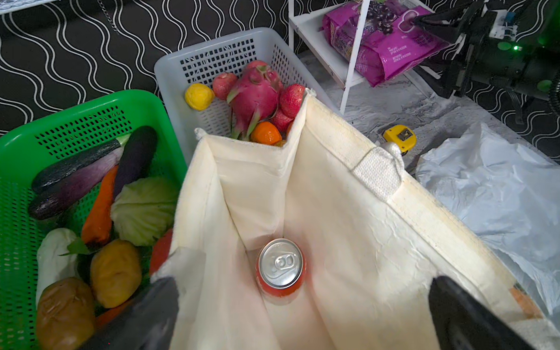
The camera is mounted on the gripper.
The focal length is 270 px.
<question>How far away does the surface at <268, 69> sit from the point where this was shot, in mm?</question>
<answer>Around 475 mm</answer>
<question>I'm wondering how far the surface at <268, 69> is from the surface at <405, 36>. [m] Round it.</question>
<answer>Around 0.24 m</answer>
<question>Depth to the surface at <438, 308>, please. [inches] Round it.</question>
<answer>Around 4 in</answer>
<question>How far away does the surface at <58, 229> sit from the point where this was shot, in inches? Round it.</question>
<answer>Around 18 in</answer>
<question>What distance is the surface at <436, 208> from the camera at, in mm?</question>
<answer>Around 187 mm</answer>
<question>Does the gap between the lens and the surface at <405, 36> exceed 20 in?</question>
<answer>No</answer>
